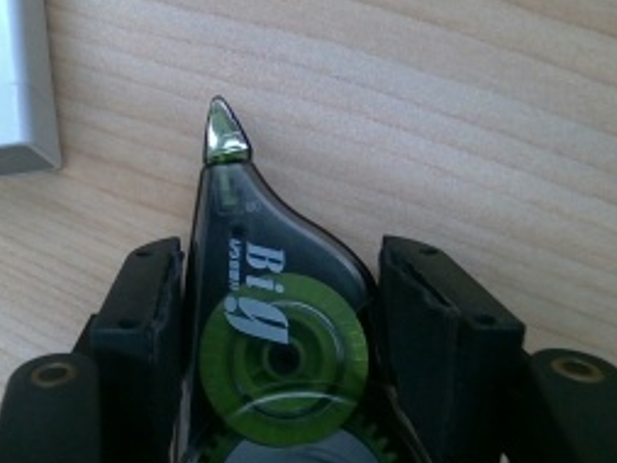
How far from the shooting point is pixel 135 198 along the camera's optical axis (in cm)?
11.0

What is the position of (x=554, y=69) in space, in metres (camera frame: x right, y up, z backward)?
(0.055, 0.036, -0.128)

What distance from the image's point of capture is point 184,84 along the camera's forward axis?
0.379 feet

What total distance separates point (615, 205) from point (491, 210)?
0.090 ft

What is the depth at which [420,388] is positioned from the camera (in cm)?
8.0

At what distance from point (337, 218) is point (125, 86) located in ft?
0.180

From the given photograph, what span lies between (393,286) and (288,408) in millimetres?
26

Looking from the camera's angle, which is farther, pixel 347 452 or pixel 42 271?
pixel 42 271

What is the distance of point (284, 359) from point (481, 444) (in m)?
0.029

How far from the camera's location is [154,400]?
6.9cm

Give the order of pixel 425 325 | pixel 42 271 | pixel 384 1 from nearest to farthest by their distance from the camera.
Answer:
pixel 425 325, pixel 42 271, pixel 384 1

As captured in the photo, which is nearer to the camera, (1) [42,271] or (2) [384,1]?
(1) [42,271]

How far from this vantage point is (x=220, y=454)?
0.259ft

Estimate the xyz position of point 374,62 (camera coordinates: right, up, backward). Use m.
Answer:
(0.014, 0.038, -0.122)

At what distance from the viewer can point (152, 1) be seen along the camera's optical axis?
0.385 ft

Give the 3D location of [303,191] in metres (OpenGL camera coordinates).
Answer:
(-0.001, 0.009, -0.116)

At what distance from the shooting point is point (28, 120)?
0.091 m

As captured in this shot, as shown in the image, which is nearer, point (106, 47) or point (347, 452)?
point (347, 452)

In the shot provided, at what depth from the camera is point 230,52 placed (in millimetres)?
118

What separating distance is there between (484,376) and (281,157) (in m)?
0.063

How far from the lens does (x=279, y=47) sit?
120 mm

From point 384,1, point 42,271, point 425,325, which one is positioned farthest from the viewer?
point 384,1

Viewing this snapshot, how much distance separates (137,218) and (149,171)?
0.010 meters
